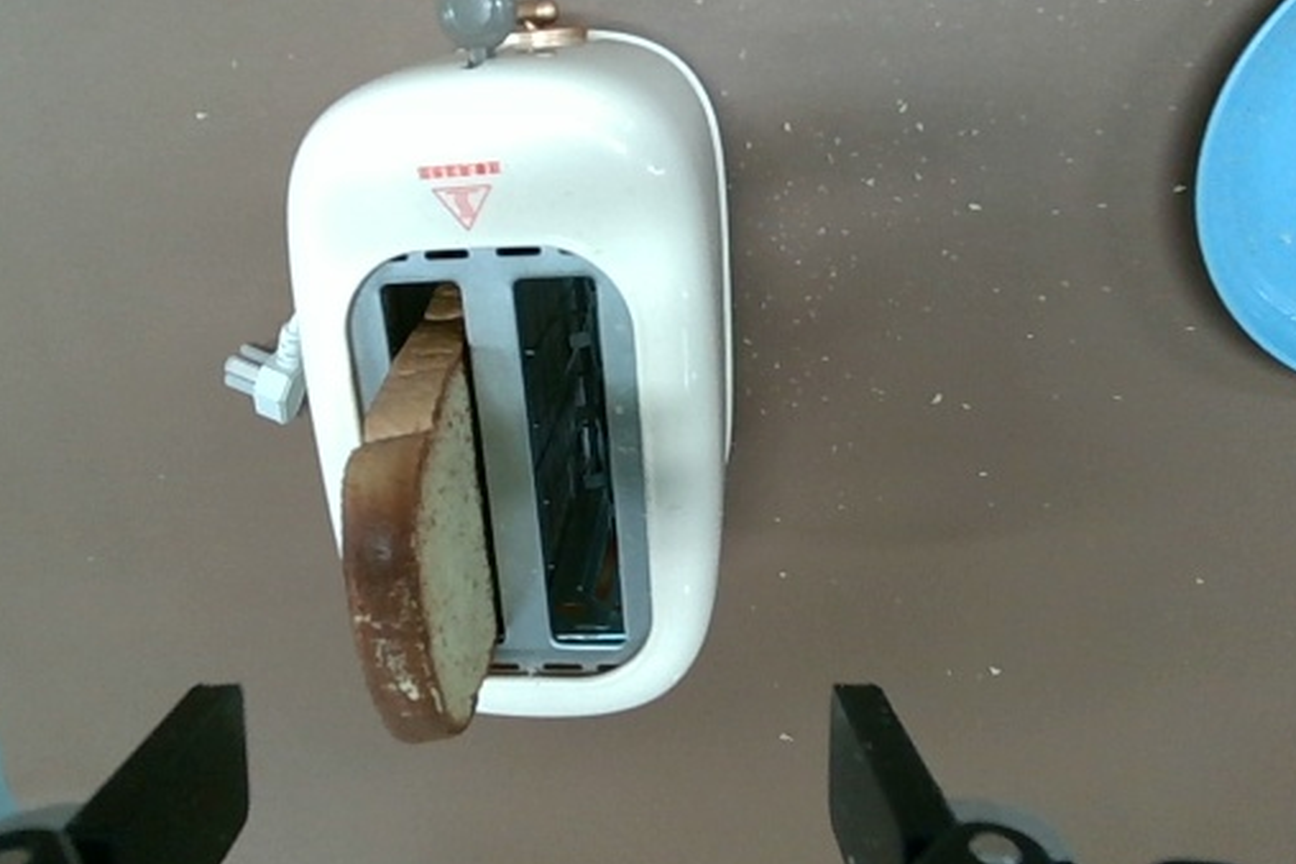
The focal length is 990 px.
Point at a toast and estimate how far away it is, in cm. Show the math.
Location: (430, 553)
Edge pixels: (394, 360), (436, 741)
Apparent span = sqrt((436 - 394)**2 + (741 - 360)**2) = 383 px
True span ~ 10.7 cm
Depth = focal length * true span / apparent span = 990 * 10.7 / 383 = 27.7 cm
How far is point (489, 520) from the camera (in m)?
0.326
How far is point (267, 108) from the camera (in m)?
0.449
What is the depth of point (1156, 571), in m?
0.472
